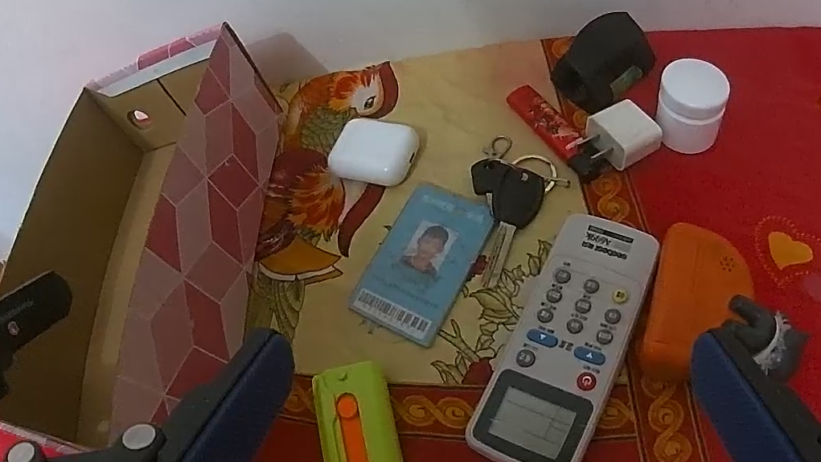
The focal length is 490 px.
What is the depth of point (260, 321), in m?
0.278
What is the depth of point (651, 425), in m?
0.200
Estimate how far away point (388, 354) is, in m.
0.249
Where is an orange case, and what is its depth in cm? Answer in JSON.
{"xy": [692, 303], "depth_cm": 20.0}
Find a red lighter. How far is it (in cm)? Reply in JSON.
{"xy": [548, 121], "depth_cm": 30.3}
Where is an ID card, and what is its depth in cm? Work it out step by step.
Pixel: (418, 274)
Edges: (387, 329), (459, 195)
Apparent size = sqrt((459 - 387)**2 + (329 - 195)**2) = 152 px
Actual size ~ 8.8 cm
Depth = focal length * actual size / apparent size = 490 * 8.8 / 152 = 28.4 cm
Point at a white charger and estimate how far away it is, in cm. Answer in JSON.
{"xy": [620, 137], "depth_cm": 27.3}
